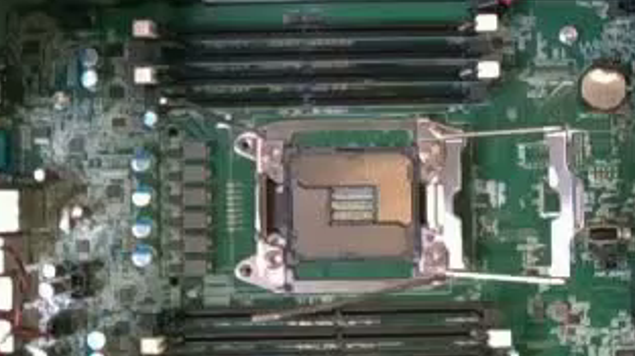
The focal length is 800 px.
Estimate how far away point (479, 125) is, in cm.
36.0
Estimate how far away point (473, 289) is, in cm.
35.7
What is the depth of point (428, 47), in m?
0.359
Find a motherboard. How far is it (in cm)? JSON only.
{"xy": [318, 226], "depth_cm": 35.6}
